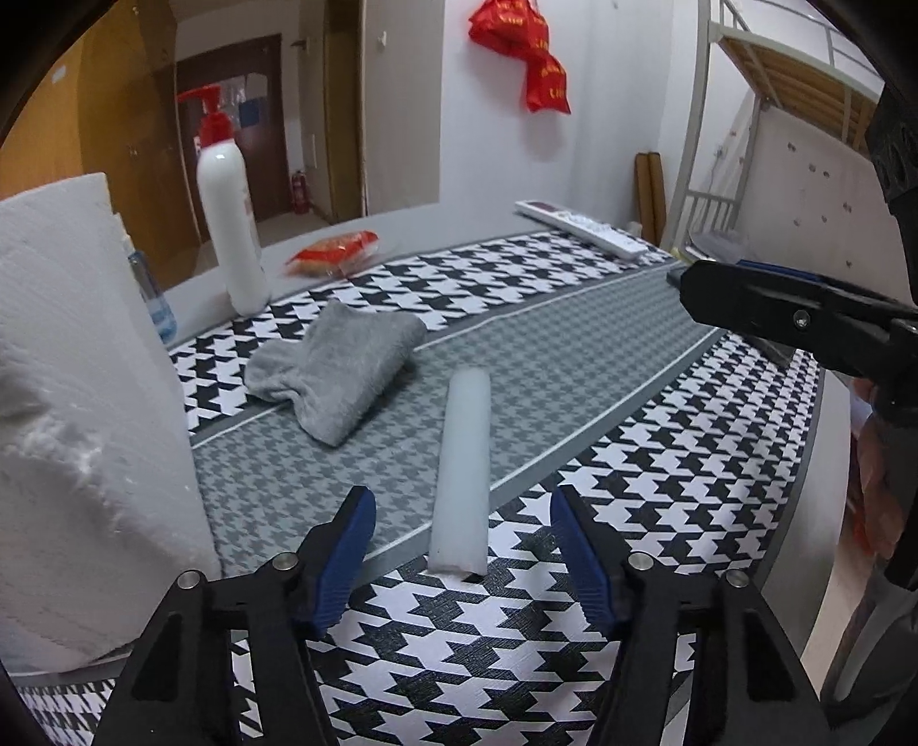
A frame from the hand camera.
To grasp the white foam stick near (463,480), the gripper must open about two centimetres.
